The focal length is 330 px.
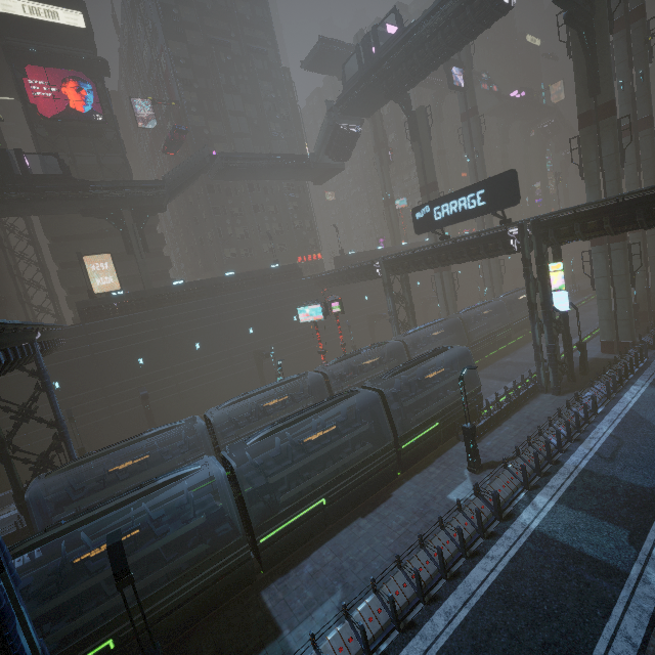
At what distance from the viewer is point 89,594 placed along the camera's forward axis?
39.7 ft

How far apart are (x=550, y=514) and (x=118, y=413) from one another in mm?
33885

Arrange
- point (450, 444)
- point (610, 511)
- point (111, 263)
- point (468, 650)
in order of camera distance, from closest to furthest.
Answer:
point (468, 650) < point (610, 511) < point (450, 444) < point (111, 263)

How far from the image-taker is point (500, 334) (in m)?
35.5

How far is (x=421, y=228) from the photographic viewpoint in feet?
80.9

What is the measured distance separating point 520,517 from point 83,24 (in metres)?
61.4

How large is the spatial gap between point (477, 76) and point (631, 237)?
47.6 metres

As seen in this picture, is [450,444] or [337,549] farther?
[450,444]

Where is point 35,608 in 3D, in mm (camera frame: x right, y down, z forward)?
(-8880, 8538, 9953)

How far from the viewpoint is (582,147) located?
2539 cm

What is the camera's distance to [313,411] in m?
15.7

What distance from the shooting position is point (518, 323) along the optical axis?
37531mm

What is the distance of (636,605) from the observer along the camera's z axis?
9.55 m

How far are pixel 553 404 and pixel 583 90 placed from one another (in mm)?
23403

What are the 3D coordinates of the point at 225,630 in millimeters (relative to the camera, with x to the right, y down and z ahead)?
(-3556, 10598, 11438)

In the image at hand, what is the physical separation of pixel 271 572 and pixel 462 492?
9.42m

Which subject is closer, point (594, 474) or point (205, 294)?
point (594, 474)

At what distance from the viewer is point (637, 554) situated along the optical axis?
10969mm

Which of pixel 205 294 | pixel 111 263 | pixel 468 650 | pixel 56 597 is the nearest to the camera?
pixel 468 650

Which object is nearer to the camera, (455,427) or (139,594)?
(139,594)

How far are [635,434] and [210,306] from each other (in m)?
35.3

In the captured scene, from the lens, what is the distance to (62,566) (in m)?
11.0

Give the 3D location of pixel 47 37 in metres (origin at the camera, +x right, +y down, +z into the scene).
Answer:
(-31.81, -32.97, 37.22)
